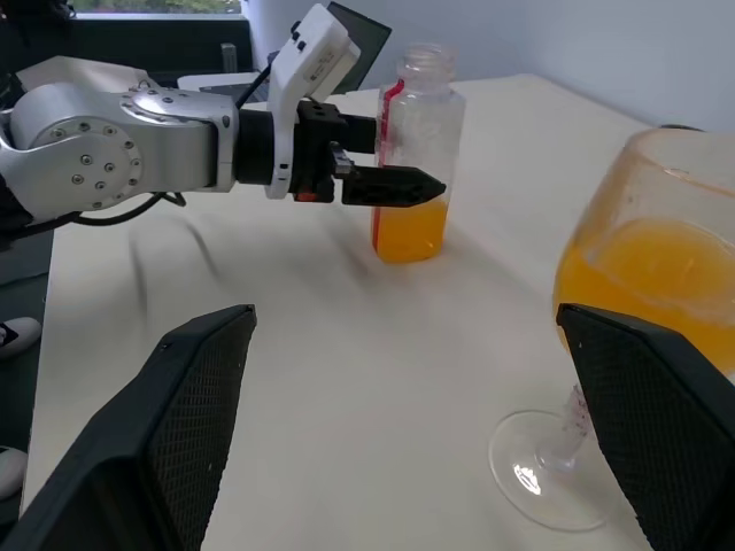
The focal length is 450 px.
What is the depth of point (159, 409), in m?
0.062
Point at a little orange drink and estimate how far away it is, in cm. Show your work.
Position in the image: (409, 232)
Endpoints: (409, 260), (427, 44)
Size in pixels = √((427 - 409)² + (260 - 44)²) = 217 px
Physical size ≈ 15.8 cm
Depth = focal length · physical size / size in pixels = 450 · 15.8 / 217 = 32.8 cm
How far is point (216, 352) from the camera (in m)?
0.080
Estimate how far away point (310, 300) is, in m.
0.331
